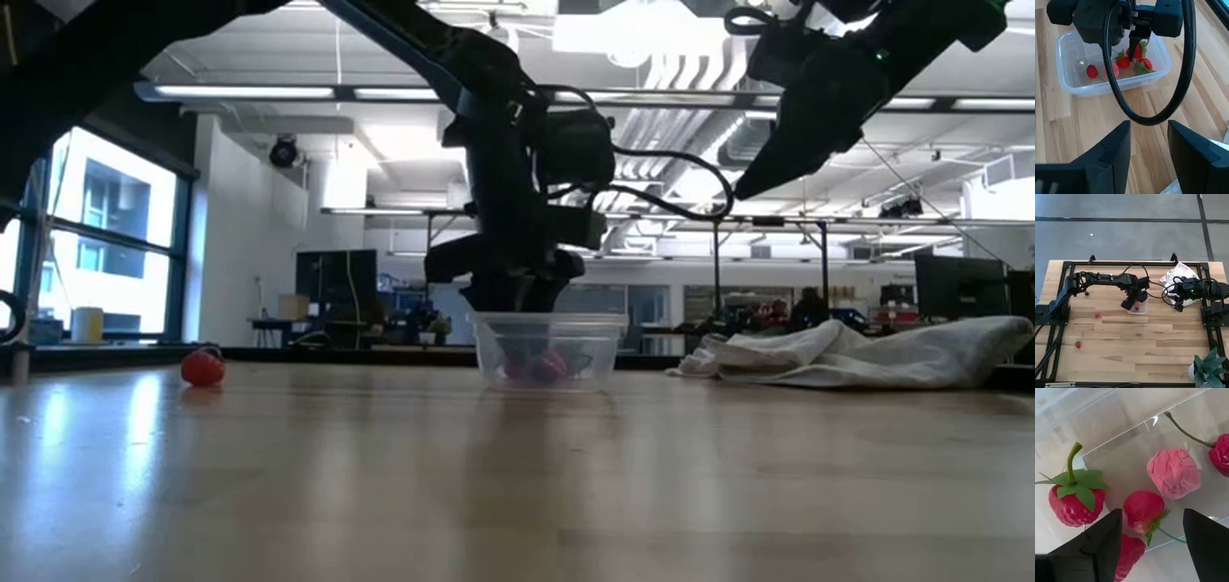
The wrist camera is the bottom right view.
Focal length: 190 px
You point straight at the green leafy cap at (1086, 497) after moving 4 cm to the left and 1 cm up.
You point straight at the pale pink crinkled berry at (1173, 472) after moving 1 cm to the right and 3 cm up.
You point straight at the long stem at (1187, 433) after moving 2 cm to the right and 5 cm up.
The gap from the gripper tips to the small strawberry at (1144, 510) is around 1 cm.
